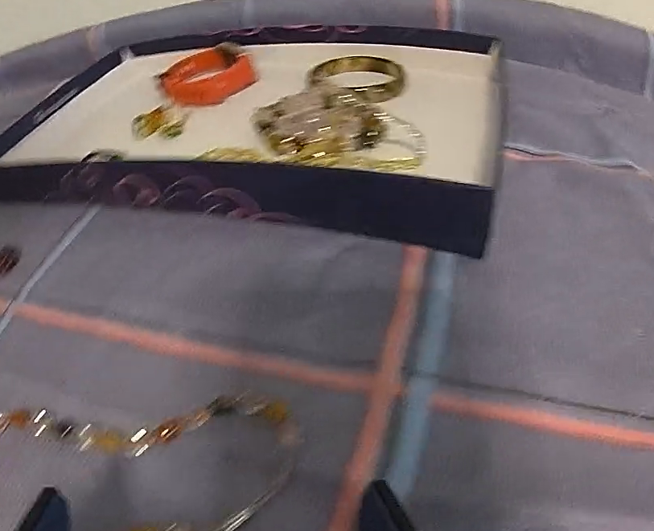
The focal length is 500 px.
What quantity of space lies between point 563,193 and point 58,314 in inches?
9.09

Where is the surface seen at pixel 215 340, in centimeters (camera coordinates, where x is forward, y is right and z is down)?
(16.4, -3.8, 2.5)

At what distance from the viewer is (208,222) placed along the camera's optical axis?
0.703ft

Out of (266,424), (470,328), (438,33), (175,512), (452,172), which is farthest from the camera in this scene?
(438,33)

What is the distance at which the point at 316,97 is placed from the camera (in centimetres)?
26.9

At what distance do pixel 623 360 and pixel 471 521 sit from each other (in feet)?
0.26

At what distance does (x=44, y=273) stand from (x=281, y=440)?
146 millimetres

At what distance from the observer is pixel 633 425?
4.96 inches

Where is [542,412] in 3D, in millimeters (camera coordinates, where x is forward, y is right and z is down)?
(133, 66, 39)

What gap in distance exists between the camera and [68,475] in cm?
12.7

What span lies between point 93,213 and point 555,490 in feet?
0.78

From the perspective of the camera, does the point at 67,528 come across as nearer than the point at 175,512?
Yes

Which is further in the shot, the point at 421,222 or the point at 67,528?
the point at 421,222

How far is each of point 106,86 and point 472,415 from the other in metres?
0.37

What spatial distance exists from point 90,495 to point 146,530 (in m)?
0.02

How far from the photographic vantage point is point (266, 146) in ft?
0.84

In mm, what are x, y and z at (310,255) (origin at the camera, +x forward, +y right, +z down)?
(192, -6, -4)

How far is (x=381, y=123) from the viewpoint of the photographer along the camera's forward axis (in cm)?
24.8

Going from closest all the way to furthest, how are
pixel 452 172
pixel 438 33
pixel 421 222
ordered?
1. pixel 421 222
2. pixel 452 172
3. pixel 438 33

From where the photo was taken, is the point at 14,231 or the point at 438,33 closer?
the point at 14,231

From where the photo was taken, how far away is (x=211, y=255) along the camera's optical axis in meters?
0.20

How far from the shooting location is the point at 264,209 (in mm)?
204

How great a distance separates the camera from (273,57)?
341mm
